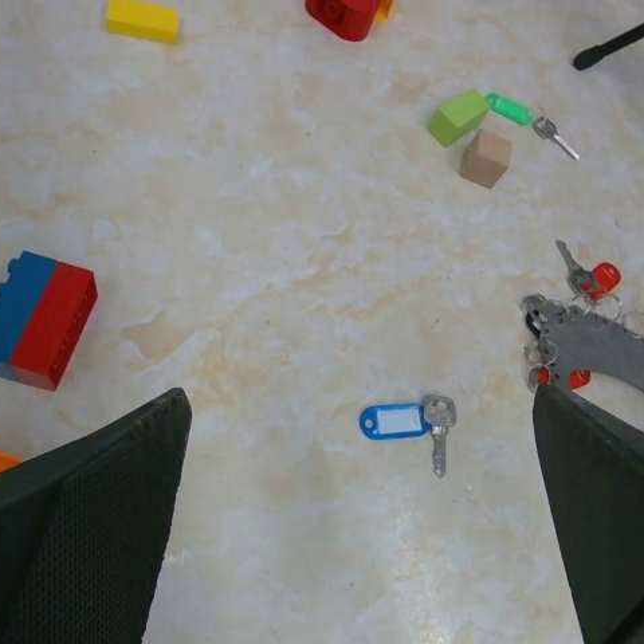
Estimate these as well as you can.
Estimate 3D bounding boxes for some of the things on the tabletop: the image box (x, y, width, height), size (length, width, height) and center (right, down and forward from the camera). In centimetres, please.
1. wooden cube: [460, 129, 53, 59]; [3.3, 3.0, 3.0]; [13.1, -13.2, 46.8] cm

